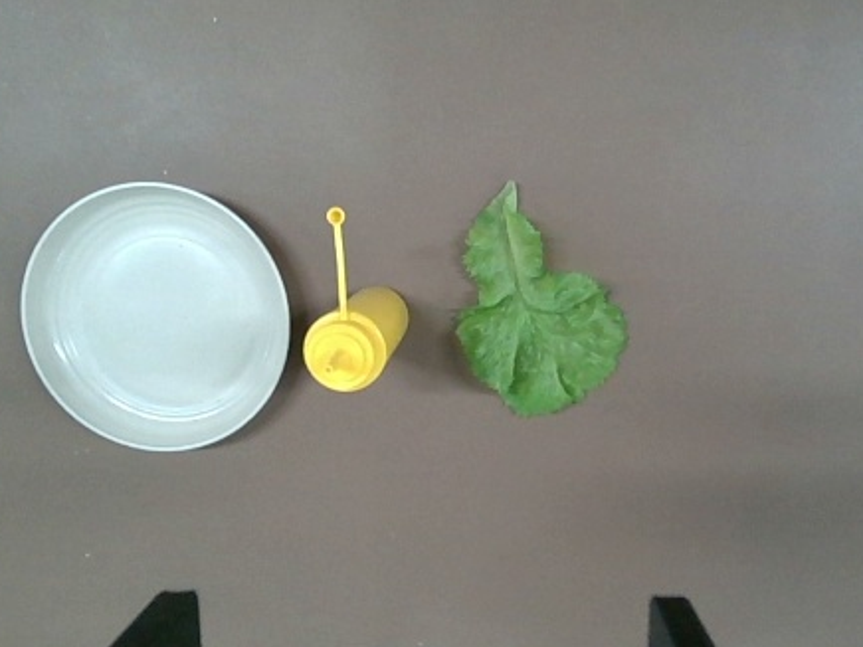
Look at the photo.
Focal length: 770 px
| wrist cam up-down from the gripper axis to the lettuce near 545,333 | up: 15mm |
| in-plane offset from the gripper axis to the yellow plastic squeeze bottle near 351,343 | left: 59mm; up: 25mm |
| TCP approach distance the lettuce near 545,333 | 405mm |
